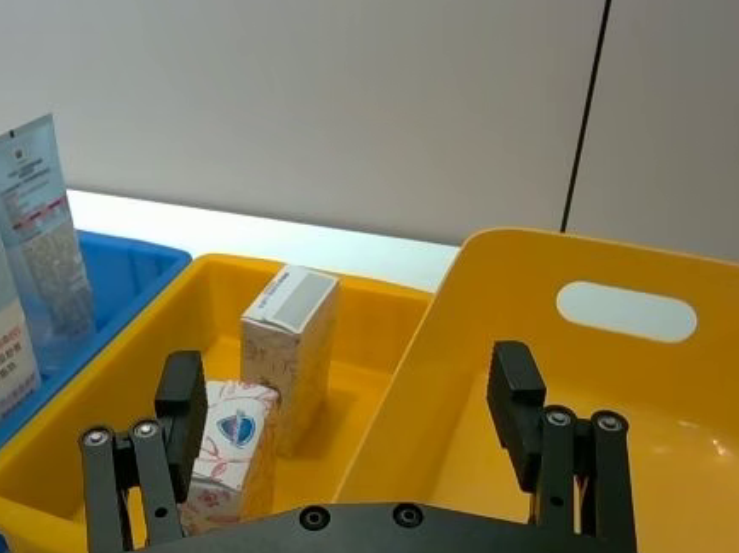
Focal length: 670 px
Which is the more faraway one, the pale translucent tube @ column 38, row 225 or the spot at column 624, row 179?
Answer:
spot at column 624, row 179
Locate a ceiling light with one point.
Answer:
not in the image
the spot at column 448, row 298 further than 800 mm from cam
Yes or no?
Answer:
no
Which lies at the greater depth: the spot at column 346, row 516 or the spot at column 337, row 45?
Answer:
spot at column 337, row 45
